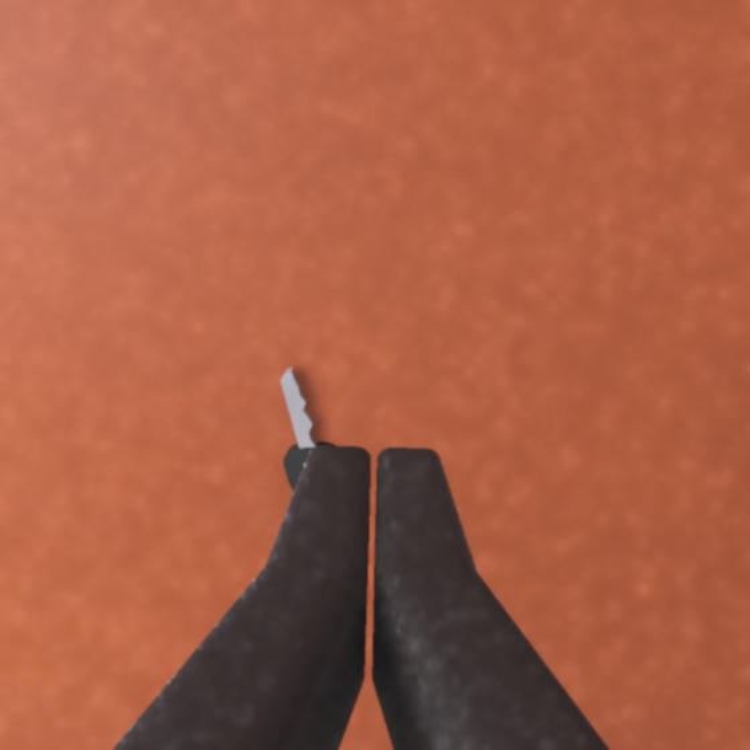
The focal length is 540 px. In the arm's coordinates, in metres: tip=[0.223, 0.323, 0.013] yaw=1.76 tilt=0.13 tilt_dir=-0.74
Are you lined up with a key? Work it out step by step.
Key: pixel (299, 426)
Where the gripper would land: (408, 313)
Gap right in the picture ≈ -0.034 m
Gap up in the picture ≈ -0.040 m
Picture right, in the arm's axes = (cos(yaw), sin(yaw)) = (cos(1.76), sin(1.76)) = (-0.188, 0.982)
Picture up, in the arm's axes = (-sin(yaw), cos(yaw)) = (-0.982, -0.188)
Move = gap right × picture right + gap up × picture up = -0.034 × (-0.188, 0.982) + (-0.040) × (-0.982, -0.188) = (0.046, -0.026) m
Target = tip + move = (0.223, 0.323) + (0.046, -0.026) = (0.269, 0.297) m
Distance to move = √(0.046² + (-0.026)²) = 0.053 m
Lined up (within 0.02 m)? 0.053 ≥ 0.02, so no
